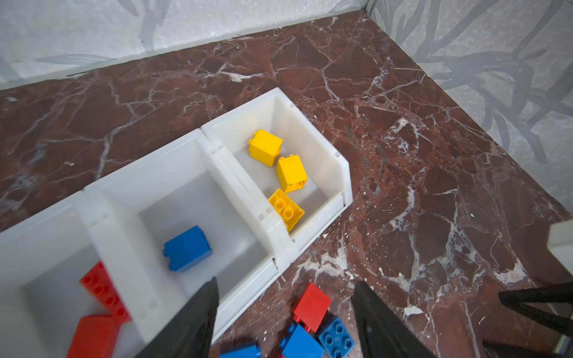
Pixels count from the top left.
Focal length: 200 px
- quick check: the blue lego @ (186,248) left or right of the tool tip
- Left.
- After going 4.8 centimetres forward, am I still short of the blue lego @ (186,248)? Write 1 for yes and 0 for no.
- 1
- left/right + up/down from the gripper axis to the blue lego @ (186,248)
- 10.8 centimetres left, then 7.8 centimetres down.
